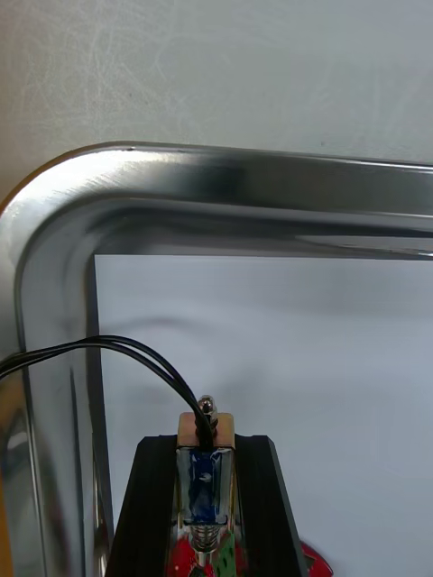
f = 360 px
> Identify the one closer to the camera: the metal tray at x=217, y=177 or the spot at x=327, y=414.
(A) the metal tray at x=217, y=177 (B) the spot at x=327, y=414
(A)
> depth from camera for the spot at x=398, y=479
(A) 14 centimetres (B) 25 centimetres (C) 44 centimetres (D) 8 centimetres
(A)
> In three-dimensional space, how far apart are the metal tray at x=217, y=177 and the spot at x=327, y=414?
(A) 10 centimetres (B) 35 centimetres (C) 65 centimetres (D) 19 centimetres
(A)
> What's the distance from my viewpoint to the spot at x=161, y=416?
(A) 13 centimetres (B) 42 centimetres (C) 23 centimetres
(A)
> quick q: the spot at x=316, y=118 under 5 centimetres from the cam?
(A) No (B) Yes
(A)
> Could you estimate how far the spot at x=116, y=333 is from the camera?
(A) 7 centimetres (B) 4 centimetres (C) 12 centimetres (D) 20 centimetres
(C)
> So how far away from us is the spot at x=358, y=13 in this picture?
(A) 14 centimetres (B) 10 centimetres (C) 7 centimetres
(B)
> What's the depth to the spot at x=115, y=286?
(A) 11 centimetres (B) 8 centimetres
(A)
